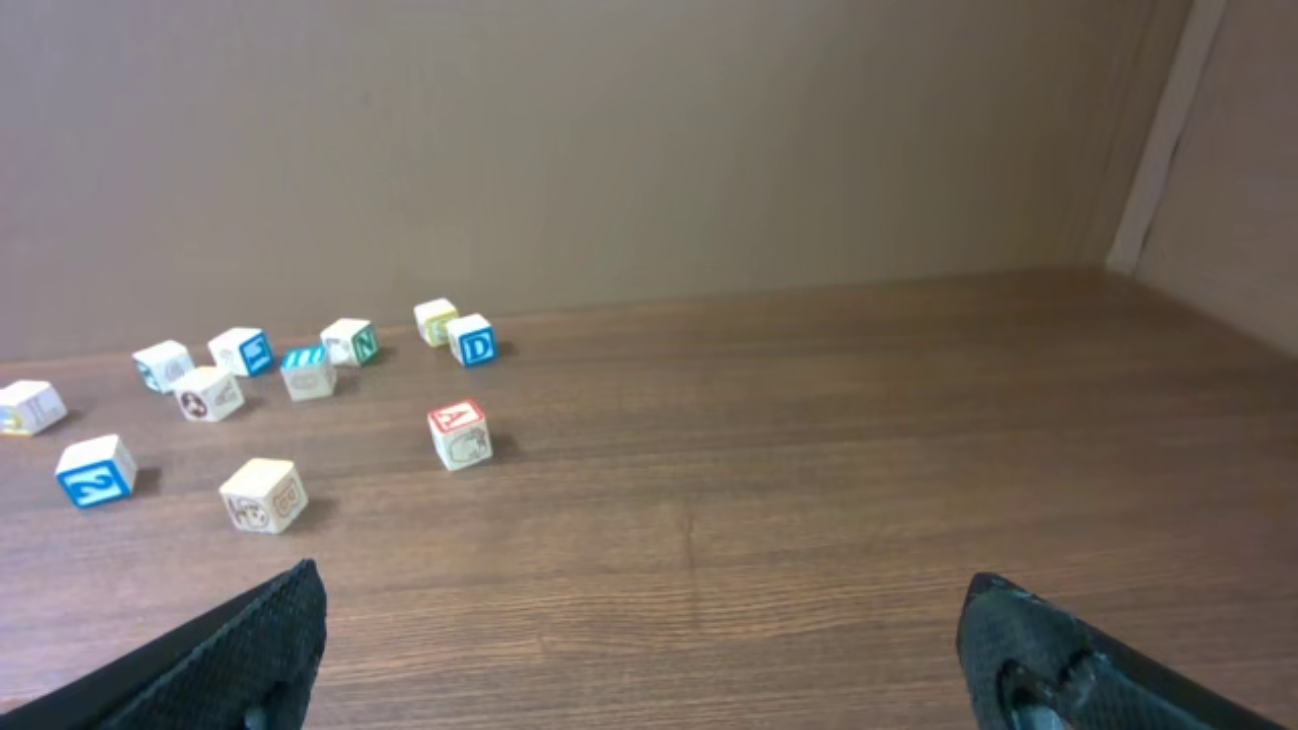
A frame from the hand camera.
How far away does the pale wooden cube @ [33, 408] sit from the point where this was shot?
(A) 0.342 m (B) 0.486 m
B
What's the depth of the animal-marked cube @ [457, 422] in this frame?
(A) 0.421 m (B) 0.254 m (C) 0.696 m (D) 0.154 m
A
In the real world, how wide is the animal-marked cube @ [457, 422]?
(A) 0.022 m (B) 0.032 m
B
